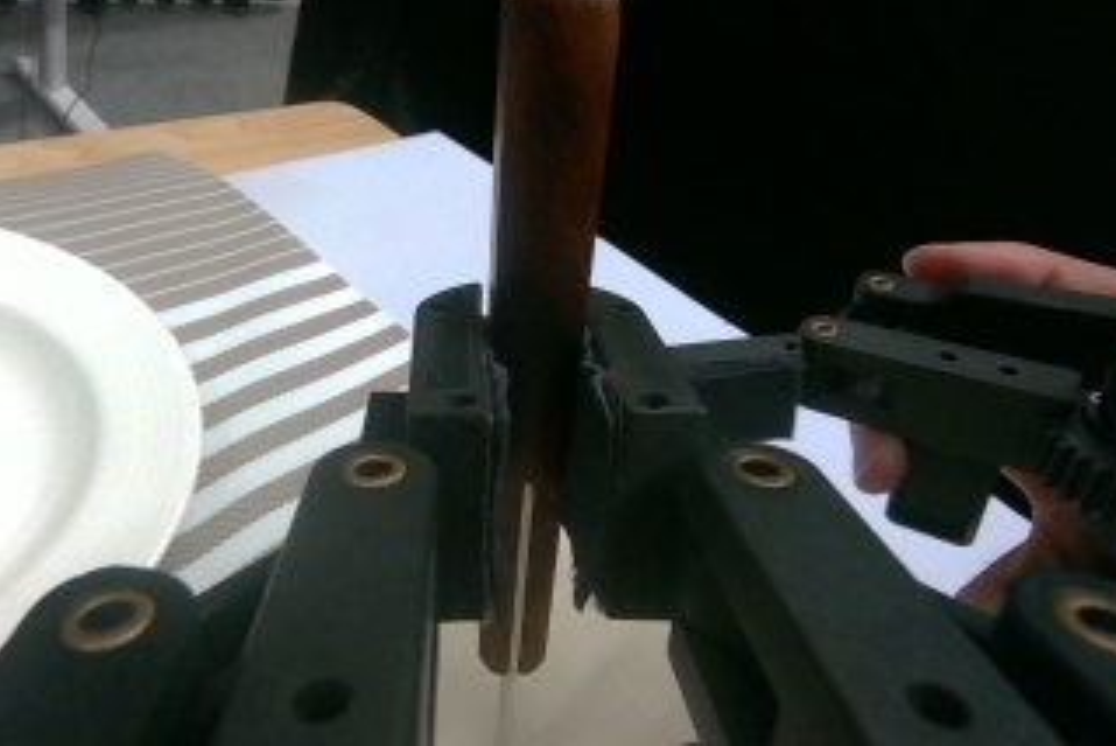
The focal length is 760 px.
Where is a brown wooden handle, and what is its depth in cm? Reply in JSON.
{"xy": [561, 1], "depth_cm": 7.2}
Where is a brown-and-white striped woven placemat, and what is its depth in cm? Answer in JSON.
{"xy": [288, 344], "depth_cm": 34.0}
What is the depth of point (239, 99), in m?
1.945
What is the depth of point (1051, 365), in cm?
15.2
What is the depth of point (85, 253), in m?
0.350
